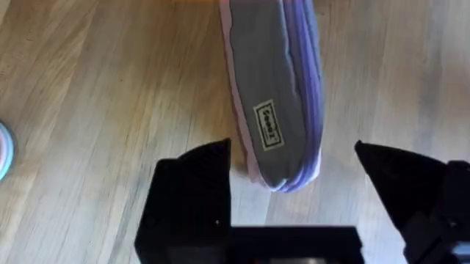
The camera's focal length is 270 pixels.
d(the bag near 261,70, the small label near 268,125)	4 centimetres
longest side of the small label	4 centimetres
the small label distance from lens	21 centimetres
